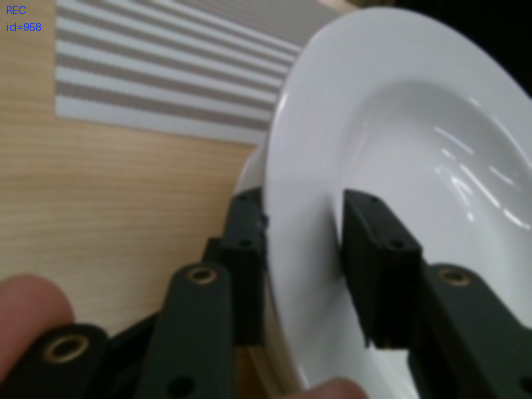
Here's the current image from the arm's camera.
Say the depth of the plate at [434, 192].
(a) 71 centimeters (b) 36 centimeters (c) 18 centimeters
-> c
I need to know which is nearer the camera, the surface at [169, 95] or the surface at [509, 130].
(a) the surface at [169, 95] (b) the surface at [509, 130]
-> b
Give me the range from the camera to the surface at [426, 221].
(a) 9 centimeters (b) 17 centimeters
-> b
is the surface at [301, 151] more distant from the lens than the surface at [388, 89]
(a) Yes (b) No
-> b
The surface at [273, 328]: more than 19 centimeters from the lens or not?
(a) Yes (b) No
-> b
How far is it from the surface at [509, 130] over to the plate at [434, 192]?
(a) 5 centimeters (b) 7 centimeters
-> a
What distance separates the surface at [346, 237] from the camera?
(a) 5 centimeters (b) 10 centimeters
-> b
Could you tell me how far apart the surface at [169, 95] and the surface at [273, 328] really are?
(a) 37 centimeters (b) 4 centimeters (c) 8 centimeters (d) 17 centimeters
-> d
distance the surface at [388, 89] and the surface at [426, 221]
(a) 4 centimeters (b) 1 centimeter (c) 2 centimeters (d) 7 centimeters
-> d
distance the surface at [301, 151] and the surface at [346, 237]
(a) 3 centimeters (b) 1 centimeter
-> a
